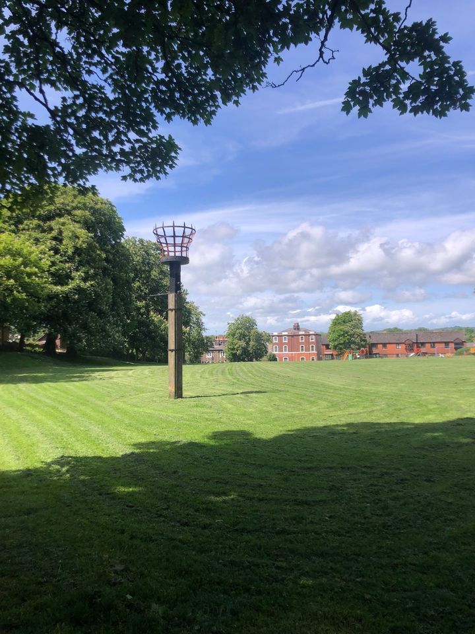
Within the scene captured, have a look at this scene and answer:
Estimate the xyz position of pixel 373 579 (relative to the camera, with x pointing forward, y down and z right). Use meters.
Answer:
(3.47, 2.17, 1.12)

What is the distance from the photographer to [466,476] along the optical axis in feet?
19.6

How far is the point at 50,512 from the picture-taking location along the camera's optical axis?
4945mm

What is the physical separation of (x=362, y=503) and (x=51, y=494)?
157 inches

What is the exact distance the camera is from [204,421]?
10469mm

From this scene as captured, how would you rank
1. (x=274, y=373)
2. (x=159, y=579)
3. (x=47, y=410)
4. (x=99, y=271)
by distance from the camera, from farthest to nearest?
(x=99, y=271) → (x=274, y=373) → (x=47, y=410) → (x=159, y=579)

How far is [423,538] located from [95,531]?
3336 mm

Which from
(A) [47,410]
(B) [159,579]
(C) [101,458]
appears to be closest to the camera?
(B) [159,579]

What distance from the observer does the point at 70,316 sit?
3195 cm

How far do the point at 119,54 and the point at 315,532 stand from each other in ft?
23.4

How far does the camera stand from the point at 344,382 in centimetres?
2008

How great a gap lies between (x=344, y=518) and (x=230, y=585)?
1754 mm

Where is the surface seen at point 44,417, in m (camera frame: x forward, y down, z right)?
(10.68, 2.56, -4.91)

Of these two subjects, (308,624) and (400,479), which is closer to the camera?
(308,624)

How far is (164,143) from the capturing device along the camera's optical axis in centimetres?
712

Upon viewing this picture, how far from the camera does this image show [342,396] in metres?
15.0

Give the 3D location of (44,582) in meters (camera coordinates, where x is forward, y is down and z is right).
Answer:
(3.46, 2.19, -1.59)

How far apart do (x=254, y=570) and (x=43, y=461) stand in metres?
4.85

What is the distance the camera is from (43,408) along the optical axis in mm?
12016

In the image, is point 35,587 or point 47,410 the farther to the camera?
point 47,410

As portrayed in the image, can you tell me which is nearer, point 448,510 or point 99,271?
point 448,510

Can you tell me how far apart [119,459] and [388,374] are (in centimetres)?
2075

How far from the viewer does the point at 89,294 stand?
31.3 meters
